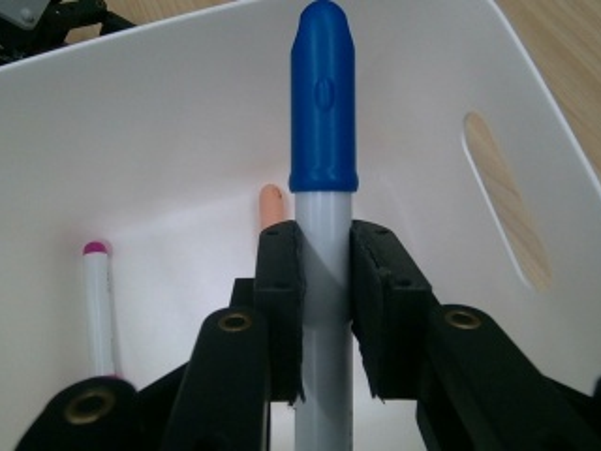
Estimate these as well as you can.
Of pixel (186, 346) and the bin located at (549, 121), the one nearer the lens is the bin located at (549, 121).
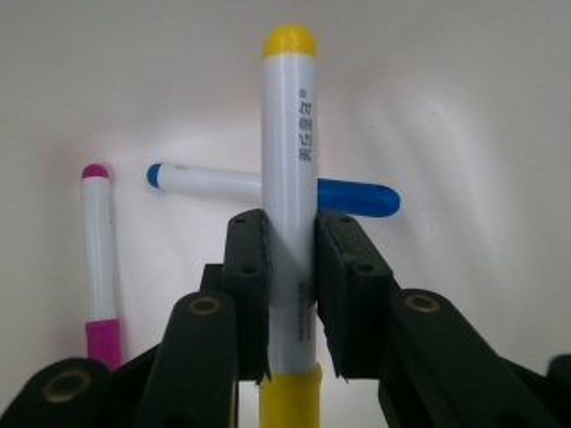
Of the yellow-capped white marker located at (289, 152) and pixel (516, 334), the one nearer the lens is the yellow-capped white marker located at (289, 152).
